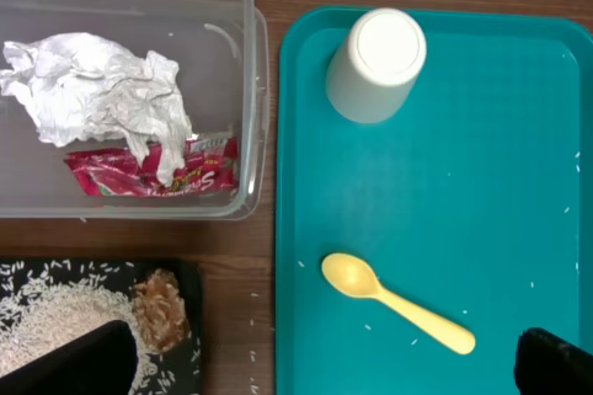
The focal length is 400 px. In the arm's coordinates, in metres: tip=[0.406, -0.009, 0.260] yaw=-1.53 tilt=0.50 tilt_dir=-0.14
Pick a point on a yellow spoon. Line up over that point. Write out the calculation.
Yellow spoon: pixel (348, 273)
Where the gripper would land: (296, 248)
Offset right in the picture ≈ 0.045 m
Offset up in the picture ≈ -0.020 m
Picture right, in the arm's axes = (cos(yaw), sin(yaw)) = (cos(-1.53), sin(-1.53)) = (0.041, -0.999)
Picture up, in the arm's axes = (-sin(yaw), cos(yaw)) = (0.999, 0.041)
Move = offset right × picture right + offset up × picture up = 0.045 × (0.041, -0.999) + (-0.020) × (0.999, 0.041) = (-0.018, -0.046) m
New position = tip + move = (0.406, -0.009) + (-0.018, -0.046) = (0.388, -0.055) m
Length of the move = √((-0.018)² + (-0.046)²) = 0.049 m
Lined up before moving (within 0.02 m)? 0.049 ≥ 0.02, so no
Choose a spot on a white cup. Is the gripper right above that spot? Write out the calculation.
White cup: pixel (377, 64)
Where the gripper would land: (296, 248)
Offset right in the picture ≈ 0.052 m
Offset up in the picture ≈ 0.136 m
Picture right, in the arm's axes = (cos(yaw), sin(yaw)) = (cos(-1.53), sin(-1.53)) = (0.041, -0.999)
Picture up, in the arm's axes = (-sin(yaw), cos(yaw)) = (0.999, 0.041)
Move = offset right × picture right + offset up × picture up = 0.052 × (0.041, -0.999) + 0.136 × (0.999, 0.041) = (0.138, -0.046) m
New position = tip + move = (0.406, -0.009) + (0.138, -0.046) = (0.544, -0.055) m
Length of the move = √(0.138² + (-0.046)²) = 0.145 m
Lined up (within 0.02 m)? 0.145 ≥ 0.02, so no
